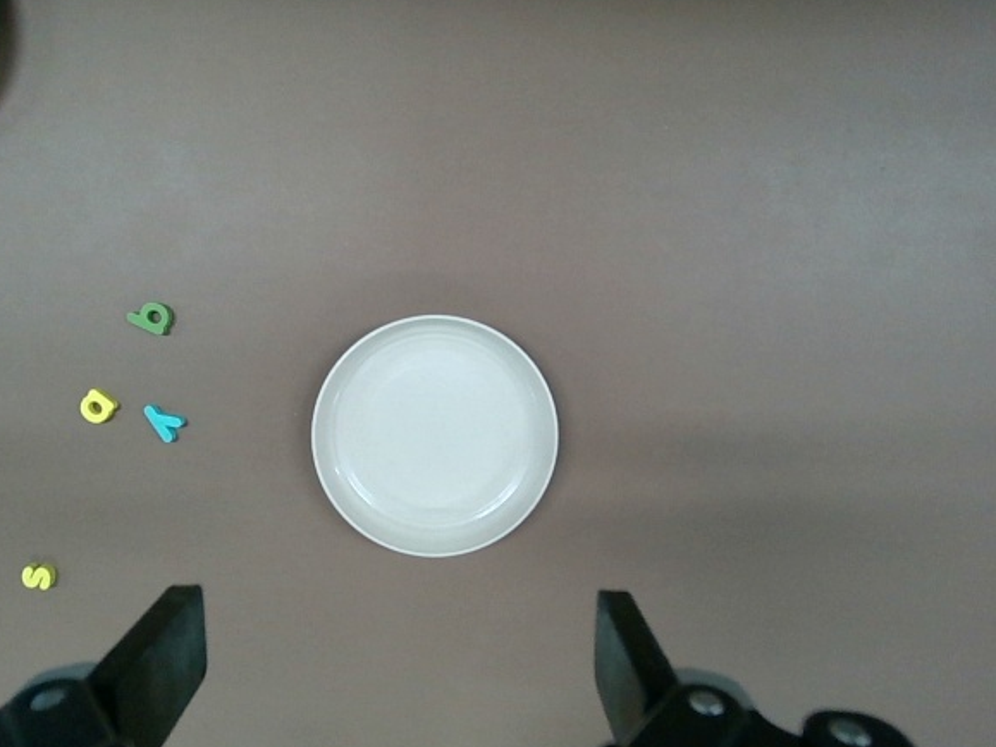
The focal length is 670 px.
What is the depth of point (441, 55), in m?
0.525
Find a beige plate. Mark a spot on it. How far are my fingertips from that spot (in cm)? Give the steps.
Where the fingertips would meet: pixel (406, 604), depth ≈ 16.4 cm
Beige plate: pixel (436, 436), depth ≈ 55.5 cm
Forward = object depth - fingertip depth = 55.5 - 16.4 = 39.1 cm
Right of the fingertips ≈ -0.1 cm
Down from the fingertips ≈ 0.2 cm
Straight-line distance = √(forward² + right² + down²) = √(39.1² + (-0.1)² + 0.2²) = 39.1 cm
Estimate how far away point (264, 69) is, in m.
0.527
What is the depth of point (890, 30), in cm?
52.2
